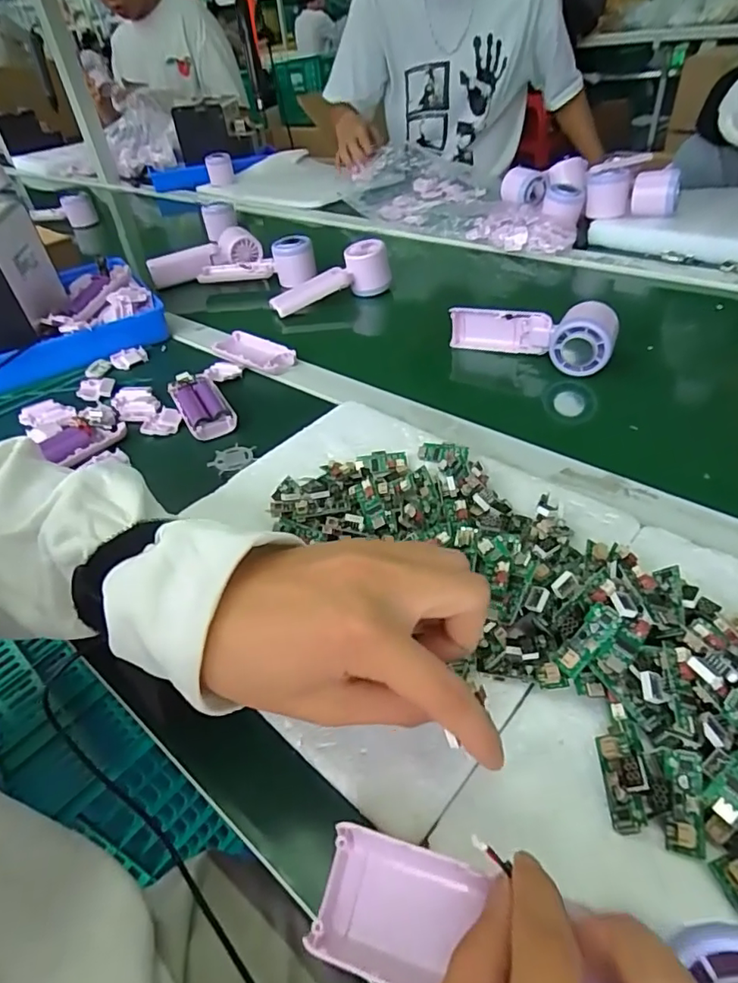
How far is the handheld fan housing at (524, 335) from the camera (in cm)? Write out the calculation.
Endpoints: (450, 344), (617, 338)
True span ~ 17.2 cm
Span in the image = sqrt((617 - 450)**2 + (344 - 338)**2) = 167 px
Focal length ~ 540 px
Depth = focal length * true span / span in the image = 540 * 17.2 / 167 = 55.6 cm
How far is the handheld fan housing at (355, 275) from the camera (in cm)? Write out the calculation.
Endpoints: (269, 302), (391, 273)
True span ~ 16.3 cm
Span in the image = sqrt((391 - 269)**2 + (302 - 273)**2) = 125 px
Depth = focal length * true span / span in the image = 540 * 16.3 / 125 = 70.4 cm
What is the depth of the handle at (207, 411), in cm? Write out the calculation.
Endpoints: (184, 373), (221, 437)
True span ~ 7.3 cm
Span in the image = sqrt((221 - 184)**2 + (437 - 373)**2) = 74 px
Depth = focal length * true span / span in the image = 540 * 7.3 / 74 = 53.3 cm
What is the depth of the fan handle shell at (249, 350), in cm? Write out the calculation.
Endpoints: (219, 341), (293, 366)
True span ~ 8.7 cm
Span in the image = sqrt((293 - 219)**2 + (366 - 341)**2) = 78 px
Depth = focal length * true span / span in the image = 540 * 8.7 / 78 = 60.2 cm
